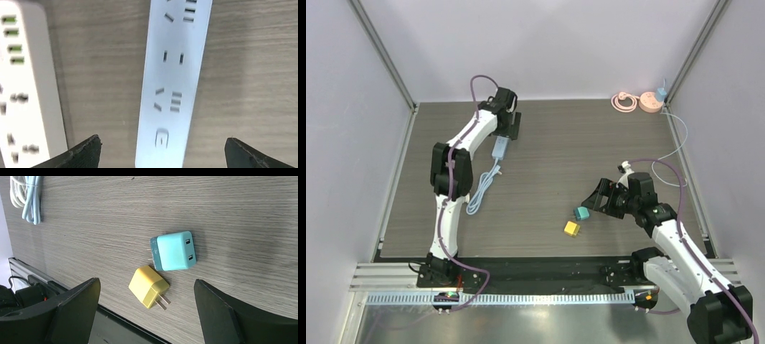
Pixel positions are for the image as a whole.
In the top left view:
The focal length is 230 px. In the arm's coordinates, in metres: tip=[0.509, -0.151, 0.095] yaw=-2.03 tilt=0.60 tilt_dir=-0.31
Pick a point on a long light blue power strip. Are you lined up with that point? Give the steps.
Long light blue power strip: at (175, 70)
Going straight down, the gripper lands at: (171, 117)
Error right in the picture ≈ 0.004 m
Error up in the picture ≈ 0.040 m
Picture right, in the arm's axes = (cos(yaw), sin(yaw)) = (cos(-2.03), sin(-2.03)) = (-0.443, -0.896)
Picture up, in the arm's axes = (-sin(yaw), cos(yaw)) = (0.896, -0.443)
Move = error right · picture right + error up · picture up = 0.004 · (-0.443, -0.896) + 0.040 · (0.896, -0.443) = (0.034, -0.021) m
Goal = tip + move = (0.509, -0.151) + (0.034, -0.021) = (0.543, -0.172) m
Length of the move = √(0.034² + (-0.021)²) = 0.040 m
Lined up (within 0.02 m)? 0.040 ≥ 0.02, so no
